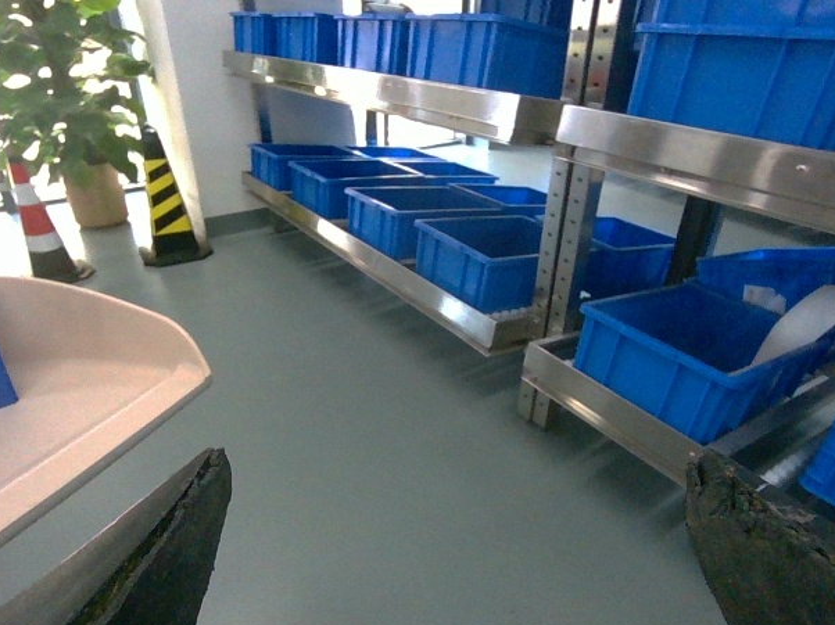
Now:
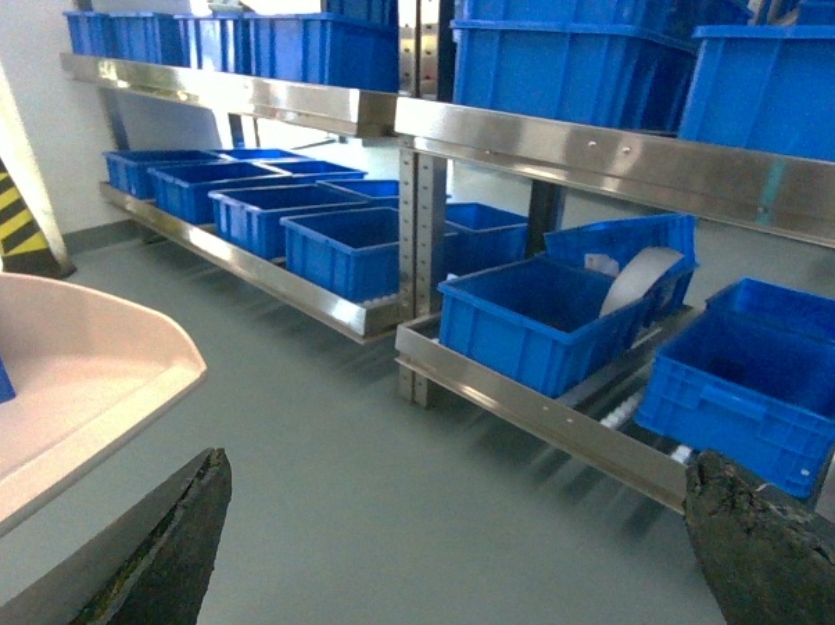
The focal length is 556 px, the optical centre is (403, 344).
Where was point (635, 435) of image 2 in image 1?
[802, 501]
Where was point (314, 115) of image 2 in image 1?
[465, 119]
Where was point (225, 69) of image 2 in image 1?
[378, 69]
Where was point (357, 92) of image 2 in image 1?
[517, 97]
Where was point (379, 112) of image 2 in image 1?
[538, 120]
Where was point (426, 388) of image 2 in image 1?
[547, 409]
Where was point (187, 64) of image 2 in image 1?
[341, 63]
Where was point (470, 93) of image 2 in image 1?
[650, 103]
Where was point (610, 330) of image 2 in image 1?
[774, 375]
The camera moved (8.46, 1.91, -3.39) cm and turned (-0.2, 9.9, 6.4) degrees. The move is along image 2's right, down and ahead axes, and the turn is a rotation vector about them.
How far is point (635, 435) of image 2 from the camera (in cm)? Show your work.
Same point in image 1: (802, 501)
Lens distortion: small
Without the rotation = (802, 501) rotated by (0.2, -9.9, -6.4) degrees = (684, 447)
Parallax in x = 684 − 635 = 49 px
Pixels from centre = 684 − 403 = 281 px
Depth = (focal length × move right − pixels from centre × move ahead) ÷ parallax = (556 × 8.46 − 281 × (-3.39)) ÷ 49 = (4703.76 − (-952.59)) ÷ 49 = 5656.35 ÷ 49 = 115.4 cm
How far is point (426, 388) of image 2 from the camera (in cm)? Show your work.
Same point in image 1: (547, 409)
Lens distortion: small
Without the rotation = (547, 409) rotated by (0.2, -9.9, -6.4) degrees = (454, 394)
Parallax in x = 454 − 426 = 28 px
Pixels from centre = 454 − 403 = 51 px
Depth = (focal length × move right − pixels from centre × move ahead) ÷ parallax = (556 × 8.46 − 51 × (-3.39)) ÷ 28 = (4703.76 − (-172.89)) ÷ 28 = 4876.65 ÷ 28 = 174.2 cm
